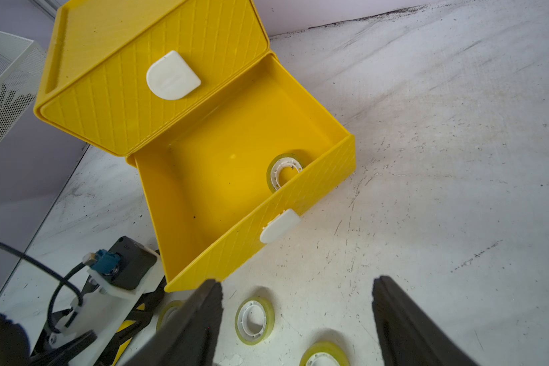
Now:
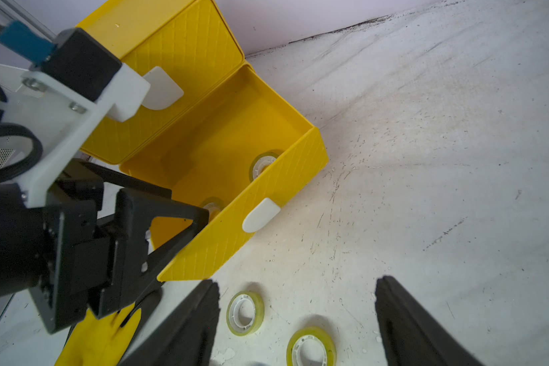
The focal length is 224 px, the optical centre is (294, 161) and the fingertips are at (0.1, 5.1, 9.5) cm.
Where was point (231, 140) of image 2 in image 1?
[246, 135]
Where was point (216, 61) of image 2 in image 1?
[239, 48]
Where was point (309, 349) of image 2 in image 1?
[322, 365]
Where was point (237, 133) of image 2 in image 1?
[253, 128]
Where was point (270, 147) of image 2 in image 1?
[291, 147]
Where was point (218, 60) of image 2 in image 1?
[241, 46]
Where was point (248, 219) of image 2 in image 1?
[267, 230]
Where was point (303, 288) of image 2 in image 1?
[317, 300]
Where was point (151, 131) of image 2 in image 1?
[162, 123]
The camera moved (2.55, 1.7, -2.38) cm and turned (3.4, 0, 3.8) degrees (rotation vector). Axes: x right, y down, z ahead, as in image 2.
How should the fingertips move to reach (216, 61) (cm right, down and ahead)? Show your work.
Same point in image 1: (239, 48)
Lens distortion: small
With the camera's turn undone = (239, 48) rotated by (-3.4, 0, -3.8) degrees = (234, 68)
Parallax in x = 234 − 216 = 18 px
Pixels from centre = 234 − 294 = -60 px
Depth = (focal length × move right − pixels from centre × move ahead) ÷ parallax = (224 × 2.55 − (-60) × (-2.38)) ÷ 18 = (571.2 − 142.8) ÷ 18 = 428.4 ÷ 18 = 23.8 cm
Right of the camera ≈ -8.3 cm
Down from the camera ≈ -9.9 cm
Offset = (right, down, depth) − fingertips = (-8.3, -9.9, 23.8) − (0.1, 5.1, 9.5) = (-8.4, -15.0, 14.3) cm
Between the fingers? no
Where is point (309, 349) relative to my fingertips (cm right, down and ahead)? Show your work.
Same point in image 1: (322, 365)
Lens distortion: small
With the camera's turn undone = (322, 365) rotated by (-3.4, 0, -3.8) degrees = (338, 388)
Parallax in y = 388 − 349 = 39 px
Pixels from centre = 388 − 161 = 227 px
Depth = (focal length × move down − pixels from centre × move ahead) ÷ parallax = (224 × 1.7 − 227 × (-2.38)) ÷ 39 = (380.8 − (-540.26)) ÷ 39 = 921.06 ÷ 39 = 23.6 cm
Right of the camera ≈ 1.5 cm
Down from the camera ≈ 18.5 cm
Offset = (right, down, depth) − fingertips = (1.5, 18.5, 23.6) − (0.1, 5.1, 9.5) = (1.4, 13.4, 14.1) cm
Between the fingers? no
